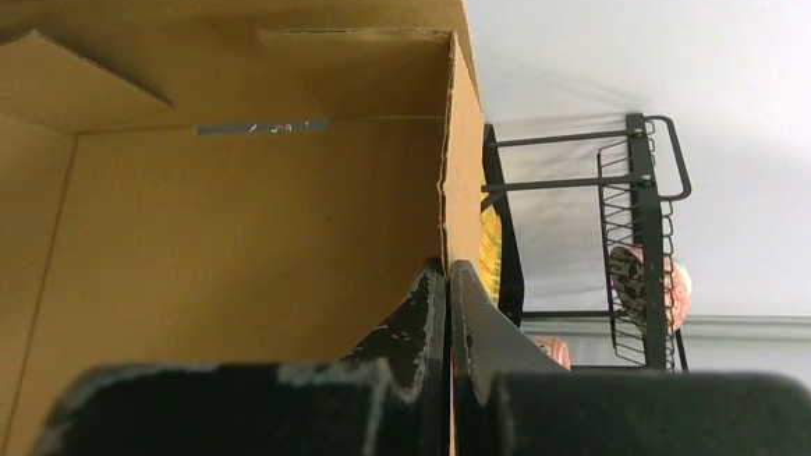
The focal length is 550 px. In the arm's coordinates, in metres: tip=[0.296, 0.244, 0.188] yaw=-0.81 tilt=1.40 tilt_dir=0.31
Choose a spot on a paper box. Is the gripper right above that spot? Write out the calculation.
Paper box: at (174, 232)
Spot straight below the gripper: (78, 283)
Error right in the picture ≈ 0.012 m
Error up in the picture ≈ 0.019 m
Picture right, in the arm's axes = (cos(yaw), sin(yaw)) = (cos(-0.81), sin(-0.81)) = (0.689, -0.724)
Picture up, in the arm's axes = (-sin(yaw), cos(yaw)) = (0.724, 0.689)
Move = error right · picture right + error up · picture up = 0.012 · (0.689, -0.724) + 0.019 · (0.724, 0.689) = (0.022, 0.004) m
Goal = tip + move = (0.296, 0.244) + (0.022, 0.004) = (0.318, 0.248) m
Distance to move = √(0.022² + 0.004²) = 0.022 m
Lined up (within 0.02 m)? 0.022 ≥ 0.02, so no
